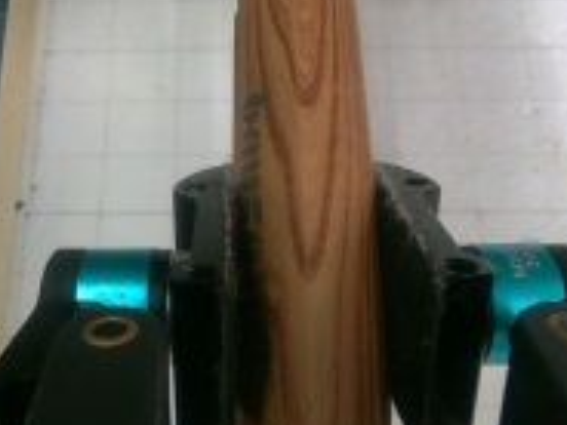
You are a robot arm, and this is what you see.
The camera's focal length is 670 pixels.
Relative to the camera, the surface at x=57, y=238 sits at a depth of 20.7 cm.
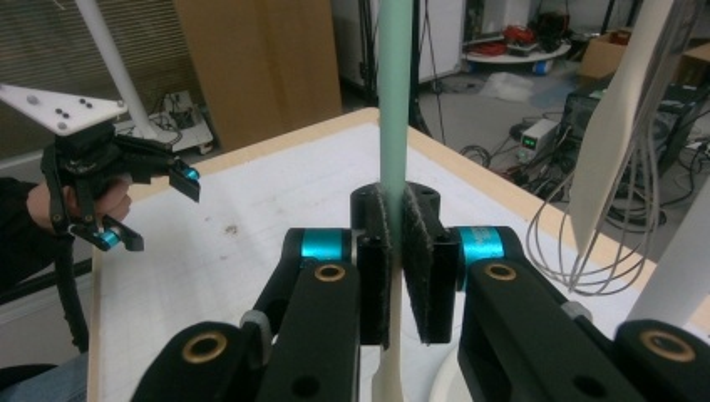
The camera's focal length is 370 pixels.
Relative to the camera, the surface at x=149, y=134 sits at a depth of 212.1 cm.
